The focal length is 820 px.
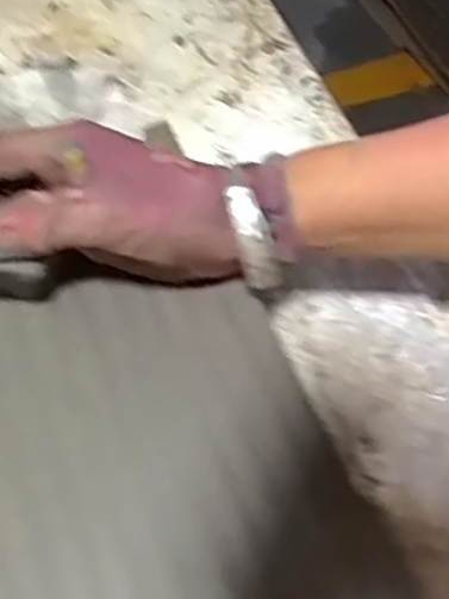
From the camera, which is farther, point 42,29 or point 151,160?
point 42,29

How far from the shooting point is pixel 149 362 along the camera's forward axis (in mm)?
370

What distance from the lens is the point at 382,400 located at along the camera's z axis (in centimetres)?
42.8

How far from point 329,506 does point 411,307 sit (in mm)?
151

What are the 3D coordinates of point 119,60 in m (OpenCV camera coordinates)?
(-0.077, -0.175, 0.586)

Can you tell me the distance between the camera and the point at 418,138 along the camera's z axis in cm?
34.4

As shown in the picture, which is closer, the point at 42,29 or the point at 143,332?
the point at 143,332

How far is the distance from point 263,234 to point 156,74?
27.2 centimetres

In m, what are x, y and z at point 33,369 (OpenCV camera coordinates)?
(-0.085, 0.031, 0.371)

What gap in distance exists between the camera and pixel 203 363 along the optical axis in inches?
14.61

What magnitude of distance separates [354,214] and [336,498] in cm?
11.9

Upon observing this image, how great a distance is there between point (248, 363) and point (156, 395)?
0.043 meters

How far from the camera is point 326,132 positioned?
53.9 centimetres

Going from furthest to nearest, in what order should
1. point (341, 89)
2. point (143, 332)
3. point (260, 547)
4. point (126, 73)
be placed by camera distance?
point (341, 89) > point (126, 73) > point (143, 332) > point (260, 547)

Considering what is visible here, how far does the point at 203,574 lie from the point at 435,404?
0.162 metres

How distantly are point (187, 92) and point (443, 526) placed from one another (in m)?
0.330

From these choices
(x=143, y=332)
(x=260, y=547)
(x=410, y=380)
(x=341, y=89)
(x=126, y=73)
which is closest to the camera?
(x=260, y=547)

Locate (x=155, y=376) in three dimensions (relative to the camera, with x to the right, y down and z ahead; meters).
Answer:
(-0.030, 0.033, 0.366)

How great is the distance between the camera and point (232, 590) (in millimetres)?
324

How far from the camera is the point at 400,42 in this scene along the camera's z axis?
5.959 ft

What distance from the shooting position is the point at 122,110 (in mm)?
484

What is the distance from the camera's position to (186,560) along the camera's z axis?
1.086ft

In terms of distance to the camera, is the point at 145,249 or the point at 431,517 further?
the point at 431,517
